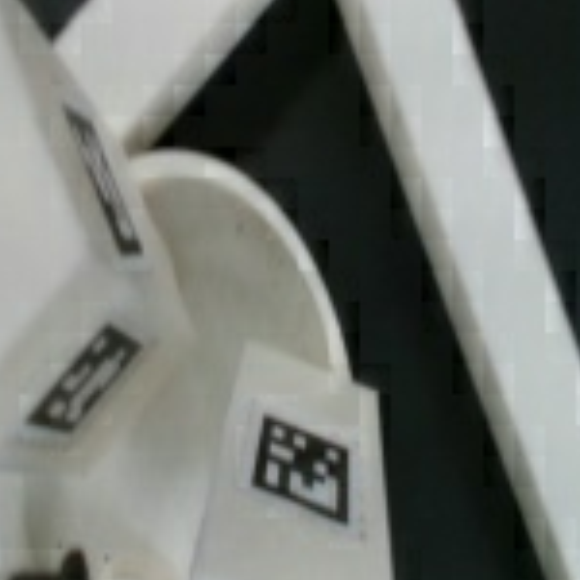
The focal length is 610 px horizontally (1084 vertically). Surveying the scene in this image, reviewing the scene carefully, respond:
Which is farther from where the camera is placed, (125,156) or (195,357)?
(195,357)

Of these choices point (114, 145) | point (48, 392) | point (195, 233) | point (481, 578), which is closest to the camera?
point (48, 392)

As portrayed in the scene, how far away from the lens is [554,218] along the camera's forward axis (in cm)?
19.3

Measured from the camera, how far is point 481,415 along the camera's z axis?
0.196m

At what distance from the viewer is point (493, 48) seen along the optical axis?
0.191 metres

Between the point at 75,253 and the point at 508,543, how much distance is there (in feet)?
0.499

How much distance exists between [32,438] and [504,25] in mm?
150

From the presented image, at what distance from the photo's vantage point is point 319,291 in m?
0.161

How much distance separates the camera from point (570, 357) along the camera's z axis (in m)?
0.163

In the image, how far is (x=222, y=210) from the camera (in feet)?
0.565

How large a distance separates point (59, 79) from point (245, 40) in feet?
0.252

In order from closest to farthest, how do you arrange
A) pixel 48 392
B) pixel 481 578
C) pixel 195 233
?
pixel 48 392, pixel 195 233, pixel 481 578

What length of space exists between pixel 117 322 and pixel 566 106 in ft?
0.474

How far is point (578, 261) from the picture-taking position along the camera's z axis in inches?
7.62

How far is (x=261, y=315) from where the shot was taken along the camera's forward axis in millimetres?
182

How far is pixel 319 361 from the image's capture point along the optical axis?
171 mm

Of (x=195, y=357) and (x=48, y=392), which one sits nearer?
(x=48, y=392)

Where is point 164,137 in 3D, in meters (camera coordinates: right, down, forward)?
(-0.039, -0.026, 0.189)

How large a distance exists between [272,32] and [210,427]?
7.1cm

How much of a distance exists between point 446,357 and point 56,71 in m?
0.126

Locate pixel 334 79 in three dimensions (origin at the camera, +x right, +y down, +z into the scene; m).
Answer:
(0.014, -0.037, 0.190)

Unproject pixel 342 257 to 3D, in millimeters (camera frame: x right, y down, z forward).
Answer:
(17, -6, 193)

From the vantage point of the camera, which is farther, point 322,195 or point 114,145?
point 322,195
